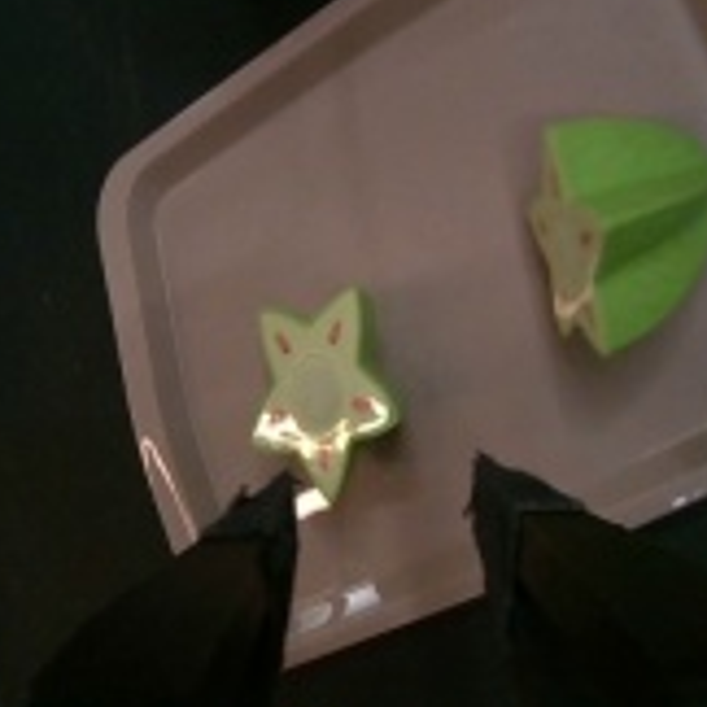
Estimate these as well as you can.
Distance, point x=198, y=665 to point x=268, y=45, in cm?
Answer: around 22.0 cm
I want to know how far point x=207, y=613 is from the camera. (in cm)
Answer: around 8.9 cm
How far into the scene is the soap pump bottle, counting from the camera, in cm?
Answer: not found
Find the star slice. Give the pixel, then the depth in cm.
Answer: x=325, y=381, 21.2 cm
